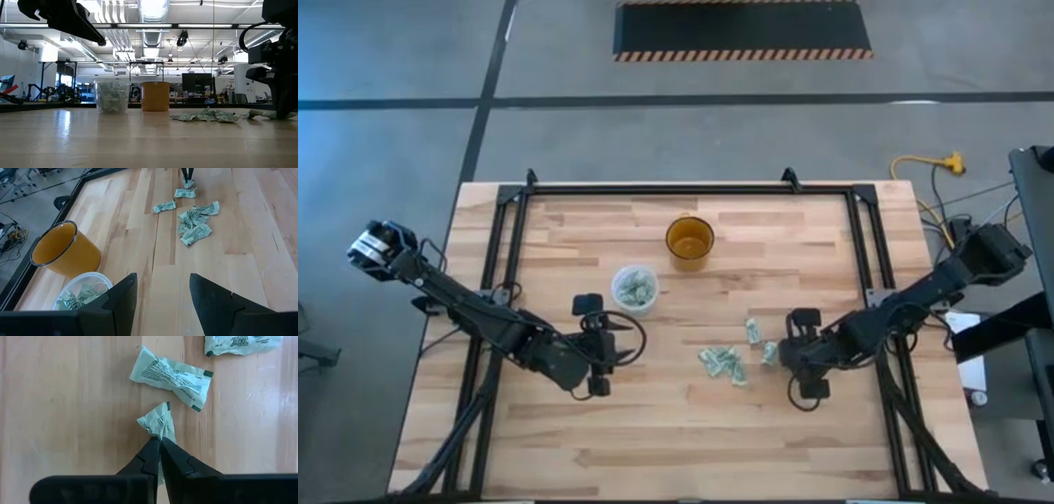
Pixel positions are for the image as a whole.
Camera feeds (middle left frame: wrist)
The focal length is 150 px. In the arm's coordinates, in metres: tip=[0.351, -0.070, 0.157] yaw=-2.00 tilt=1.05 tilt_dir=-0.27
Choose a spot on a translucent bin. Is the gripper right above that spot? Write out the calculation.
Translucent bin: pixel (82, 294)
Spot straight below the gripper: (185, 327)
Offset right in the image ≈ -0.137 m
Offset up in the image ≈ 0.038 m
Image right, in the arm's axes = (cos(yaw), sin(yaw)) = (cos(-2.00), sin(-2.00)) = (-0.416, -0.909)
Image up, in the arm's axes = (-sin(yaw), cos(yaw)) = (0.909, -0.416)
Move = offset right × image right + offset up × image up = -0.137 × (-0.416, -0.909) + 0.038 × (0.909, -0.416) = (0.092, 0.109) m
Target = tip + move = (0.351, -0.070) + (0.092, 0.109) = (0.443, 0.039) m
Distance to move = √(0.092² + 0.109²) = 0.143 m
Lined up (within 0.02 m)? 0.143 ≥ 0.02, so no
